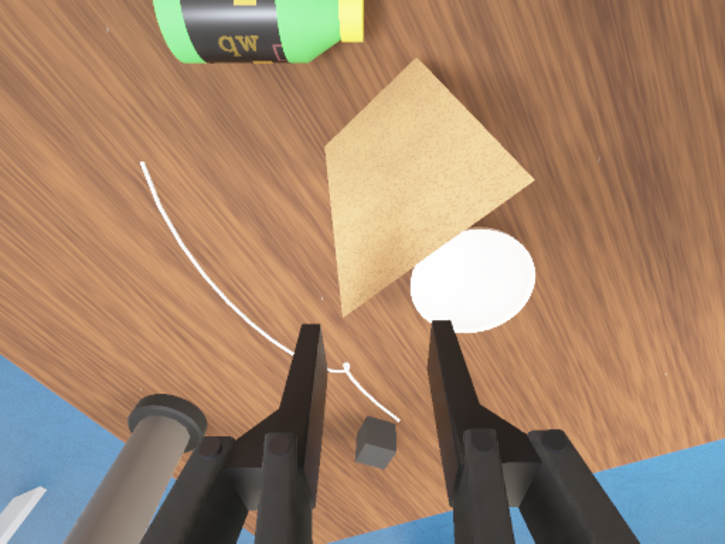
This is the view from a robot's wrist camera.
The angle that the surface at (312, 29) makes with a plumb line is 52°.
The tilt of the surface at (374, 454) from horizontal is 1°.
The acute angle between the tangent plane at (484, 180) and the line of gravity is 14°.
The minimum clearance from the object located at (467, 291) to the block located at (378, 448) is 7 inches.
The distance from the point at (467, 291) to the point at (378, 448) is 8 inches.
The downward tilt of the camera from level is 59°.
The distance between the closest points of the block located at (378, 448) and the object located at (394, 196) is 11 inches.
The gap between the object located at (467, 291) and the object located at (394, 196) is 3 inches.
